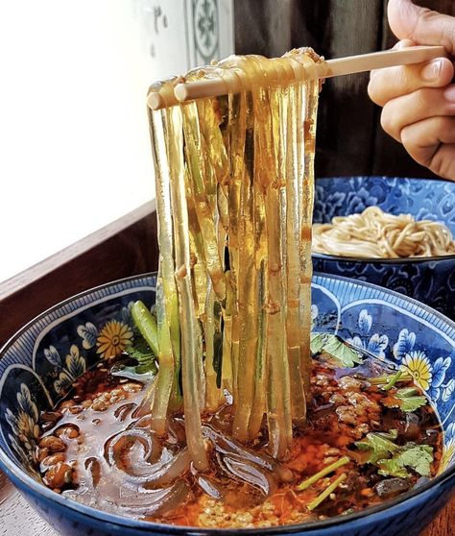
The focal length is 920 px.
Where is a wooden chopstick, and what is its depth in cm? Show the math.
Position in the image: (302, 75)
Opposite edges: (147, 101), (443, 49)
Size in pixels = √((443 - 147)² + (101 - 49)²) = 301 px
Physical size ≈ 13.0 cm
Distance from the camera = focal length × physical size / size in pixels = 920 × 13.0 / 301 = 39.7 cm
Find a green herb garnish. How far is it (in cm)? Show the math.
Position in the image: (394, 455)
Opposite edges: (356, 446), (431, 463)
Size in pixels = √((431 - 356)² + (463 - 446)²) = 77 px
Physical size ≈ 3.3 cm
Distance from the camera = focal length × physical size / size in pixels = 920 × 3.3 / 77 = 39.4 cm
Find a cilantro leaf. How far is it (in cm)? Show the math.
Position in the image: (408, 461)
Opposite edges: (378, 471), (432, 454)
Size in pixels = √((432 - 378)² + (471 - 454)²) = 57 px
Physical size ≈ 2.4 cm
Distance from the camera = focal length × physical size / size in pixels = 920 × 2.4 / 57 = 38.7 cm
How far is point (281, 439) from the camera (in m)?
0.391
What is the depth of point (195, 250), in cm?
38.4
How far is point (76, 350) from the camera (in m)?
0.448
